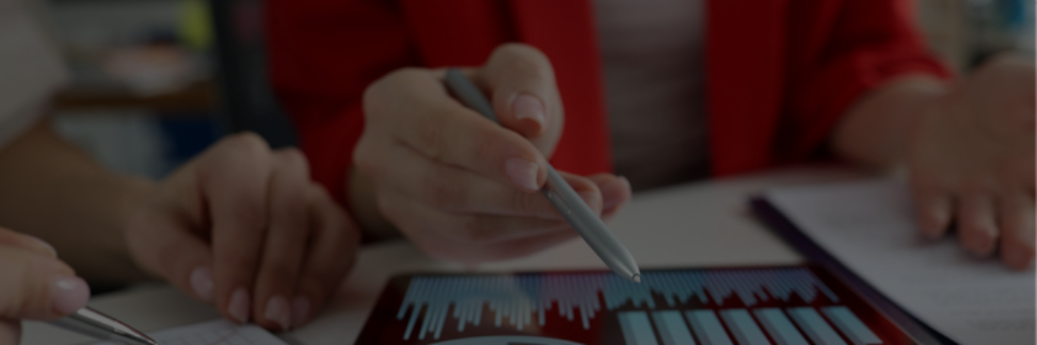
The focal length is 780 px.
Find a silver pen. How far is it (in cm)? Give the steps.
Pixel: (559, 192)
Endpoints: (447, 70), (640, 281)
Size in the image = sqrt((640 - 447)^2 + (281 - 70)^2) = 286 px
True size ≈ 12.5 cm
Distance from the camera = focal length * true size / size in the image = 780 * 12.5 / 286 = 34.1 cm
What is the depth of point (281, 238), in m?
0.431
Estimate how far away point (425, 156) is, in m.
0.407
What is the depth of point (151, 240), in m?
0.429
